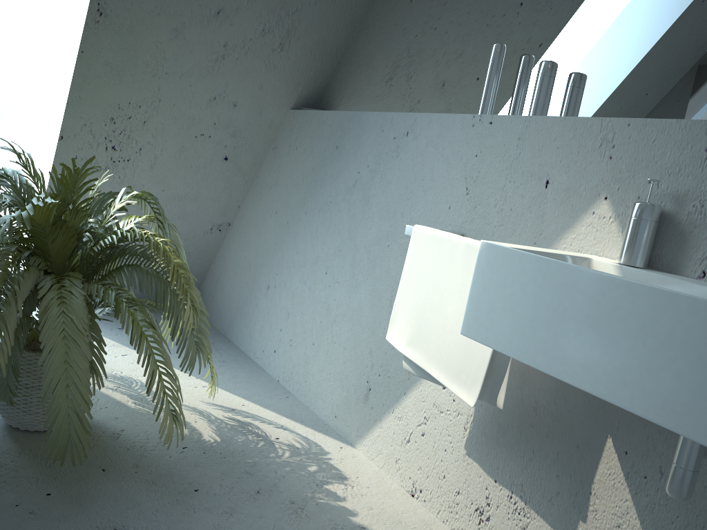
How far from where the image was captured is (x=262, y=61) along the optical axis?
8.70ft

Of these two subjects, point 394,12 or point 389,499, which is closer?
point 389,499

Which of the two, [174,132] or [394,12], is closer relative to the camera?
[394,12]

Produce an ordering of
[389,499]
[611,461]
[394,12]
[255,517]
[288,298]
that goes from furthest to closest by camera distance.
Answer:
[288,298]
[394,12]
[389,499]
[255,517]
[611,461]

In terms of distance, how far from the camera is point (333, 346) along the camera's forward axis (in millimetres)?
2434

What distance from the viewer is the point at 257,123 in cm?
290

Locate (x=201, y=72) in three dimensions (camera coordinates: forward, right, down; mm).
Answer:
(2599, -643, -816)

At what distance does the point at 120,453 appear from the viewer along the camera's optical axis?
1911mm

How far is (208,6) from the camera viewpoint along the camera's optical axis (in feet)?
7.83

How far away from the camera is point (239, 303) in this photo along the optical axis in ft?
10.5

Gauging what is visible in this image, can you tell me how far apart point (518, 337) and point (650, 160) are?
57cm

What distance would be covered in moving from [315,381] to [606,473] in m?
1.33

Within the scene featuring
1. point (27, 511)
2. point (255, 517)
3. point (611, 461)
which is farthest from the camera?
point (255, 517)

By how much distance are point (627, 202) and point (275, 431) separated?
1466 millimetres

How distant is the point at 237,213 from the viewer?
332cm

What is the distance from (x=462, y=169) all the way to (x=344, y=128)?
74 cm

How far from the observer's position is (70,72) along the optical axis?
8.11ft

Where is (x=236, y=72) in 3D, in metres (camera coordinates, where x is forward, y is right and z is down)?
(2.65, -0.51, -0.83)

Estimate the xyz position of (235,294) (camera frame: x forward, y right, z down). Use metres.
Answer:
(3.26, -0.63, 0.16)

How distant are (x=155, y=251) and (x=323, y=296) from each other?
867 millimetres

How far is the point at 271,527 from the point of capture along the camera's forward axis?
1.67 metres

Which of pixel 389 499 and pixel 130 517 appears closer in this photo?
pixel 130 517

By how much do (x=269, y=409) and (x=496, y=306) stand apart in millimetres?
1477
